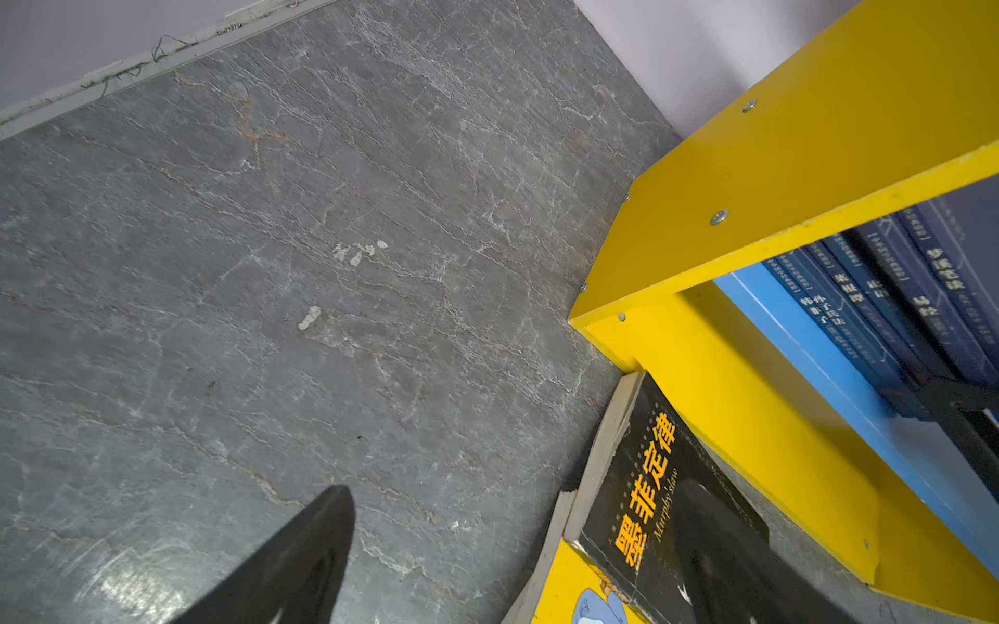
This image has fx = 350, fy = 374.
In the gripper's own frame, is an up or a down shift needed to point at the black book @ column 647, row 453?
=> Down
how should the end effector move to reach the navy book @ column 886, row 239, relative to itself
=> Right: 194 mm, then up: 37 mm, then forward: 109 mm
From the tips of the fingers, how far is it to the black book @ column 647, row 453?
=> 235 mm
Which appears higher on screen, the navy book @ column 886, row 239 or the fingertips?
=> The navy book @ column 886, row 239
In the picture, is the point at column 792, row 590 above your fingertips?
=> No
